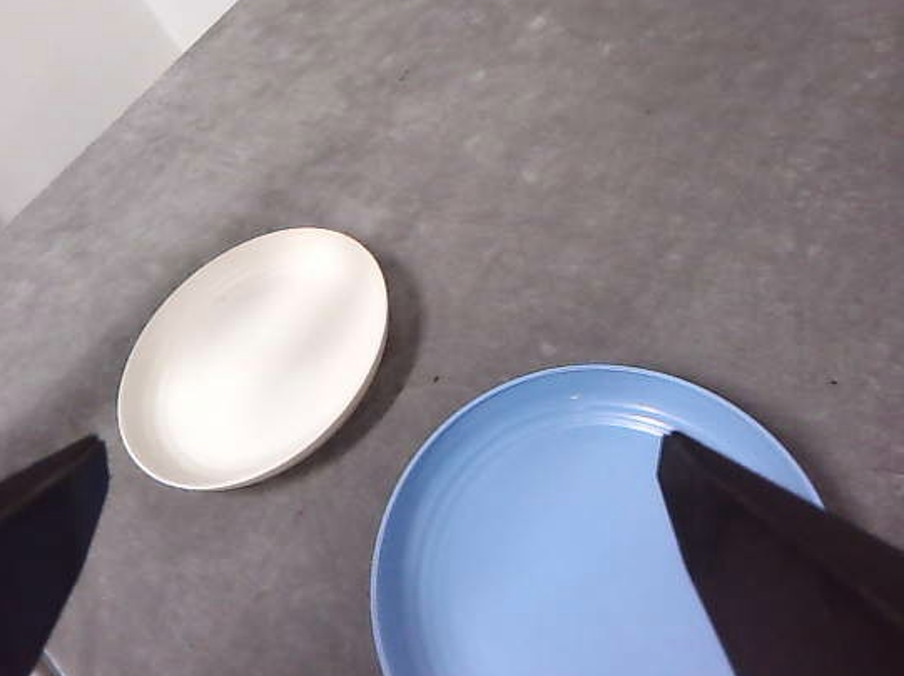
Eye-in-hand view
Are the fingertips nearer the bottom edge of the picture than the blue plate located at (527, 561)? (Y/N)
N
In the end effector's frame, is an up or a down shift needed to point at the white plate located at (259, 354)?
down
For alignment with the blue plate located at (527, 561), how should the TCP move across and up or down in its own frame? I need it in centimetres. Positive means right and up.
(6.7, -18.2)
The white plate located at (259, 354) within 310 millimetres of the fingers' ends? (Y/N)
N
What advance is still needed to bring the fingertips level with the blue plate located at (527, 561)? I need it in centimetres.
17.8
